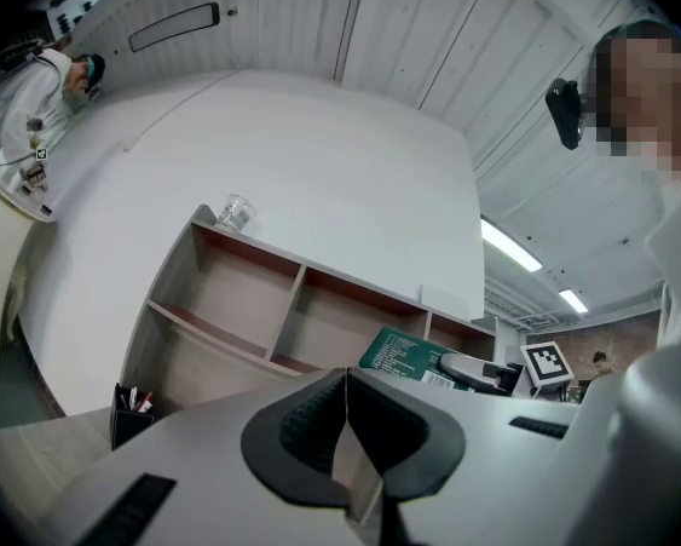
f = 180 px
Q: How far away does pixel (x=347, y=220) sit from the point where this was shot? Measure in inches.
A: 23.6 inches or so.
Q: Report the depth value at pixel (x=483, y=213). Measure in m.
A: Approximately 1.775 metres.
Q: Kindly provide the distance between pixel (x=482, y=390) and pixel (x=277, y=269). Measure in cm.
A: Around 48.3 centimetres.
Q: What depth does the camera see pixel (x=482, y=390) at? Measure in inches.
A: Depth: 6.6 inches.
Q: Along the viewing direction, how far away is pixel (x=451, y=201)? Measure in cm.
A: Looks like 75.7 centimetres.
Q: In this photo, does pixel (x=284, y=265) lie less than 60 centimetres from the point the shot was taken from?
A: Yep
